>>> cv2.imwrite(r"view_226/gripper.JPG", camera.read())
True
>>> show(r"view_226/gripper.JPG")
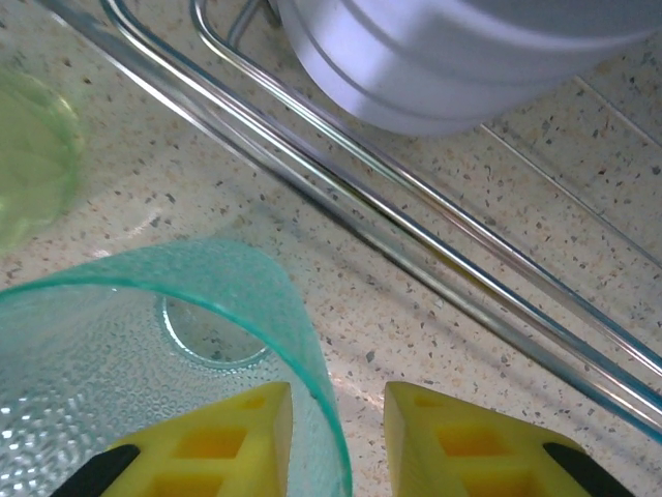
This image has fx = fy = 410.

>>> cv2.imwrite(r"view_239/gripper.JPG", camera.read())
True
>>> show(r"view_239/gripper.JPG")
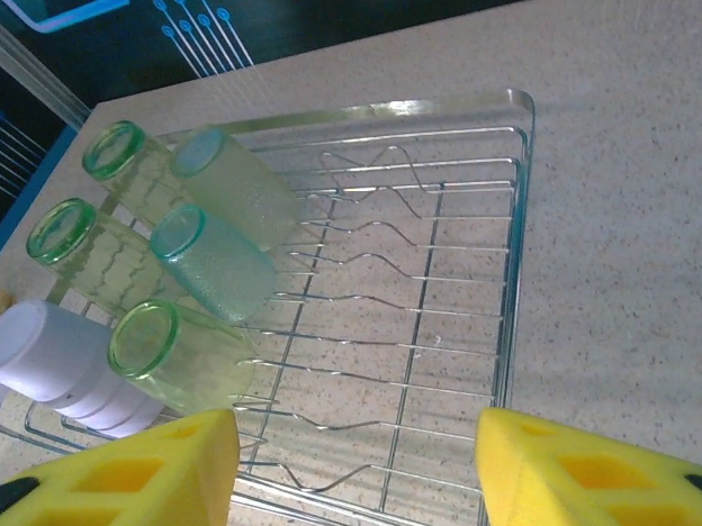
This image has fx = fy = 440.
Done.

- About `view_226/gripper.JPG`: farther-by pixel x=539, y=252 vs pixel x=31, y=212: 4.6 cm
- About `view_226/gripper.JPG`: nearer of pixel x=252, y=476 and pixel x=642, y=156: Pixel x=252, y=476
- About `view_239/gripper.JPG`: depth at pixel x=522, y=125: 44.5 cm
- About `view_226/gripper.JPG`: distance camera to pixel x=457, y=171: 15.5 cm
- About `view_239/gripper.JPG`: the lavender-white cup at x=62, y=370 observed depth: 31.8 cm
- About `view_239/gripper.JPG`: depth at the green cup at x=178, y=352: 31.4 cm
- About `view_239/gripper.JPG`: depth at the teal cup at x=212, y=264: 35.9 cm
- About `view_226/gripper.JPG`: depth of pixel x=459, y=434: 7.0 cm
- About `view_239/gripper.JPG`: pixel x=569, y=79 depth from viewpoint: 45.4 cm
